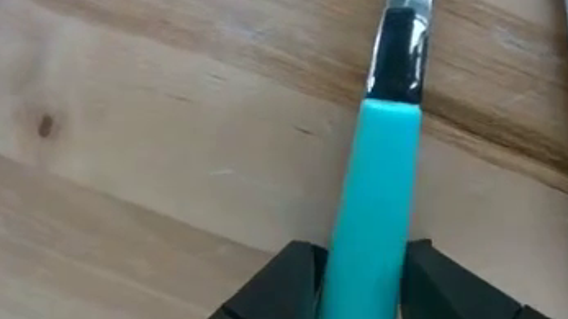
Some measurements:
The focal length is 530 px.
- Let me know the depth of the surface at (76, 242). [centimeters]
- 11.0 cm
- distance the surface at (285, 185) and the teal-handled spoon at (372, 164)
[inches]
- 0.7 in
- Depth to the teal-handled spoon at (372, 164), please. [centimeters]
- 9.4 cm
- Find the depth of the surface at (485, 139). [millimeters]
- 96 mm
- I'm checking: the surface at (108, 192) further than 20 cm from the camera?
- no
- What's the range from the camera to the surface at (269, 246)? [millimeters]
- 105 mm
